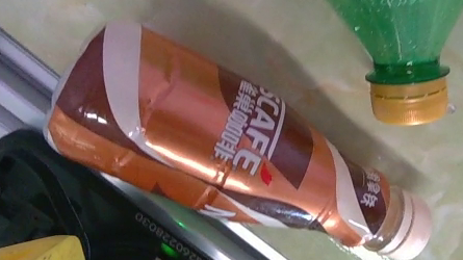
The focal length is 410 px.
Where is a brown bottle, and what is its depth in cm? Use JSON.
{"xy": [147, 111], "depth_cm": 14.1}
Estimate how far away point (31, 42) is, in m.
0.20
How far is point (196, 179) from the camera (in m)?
0.15
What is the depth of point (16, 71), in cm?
19.8
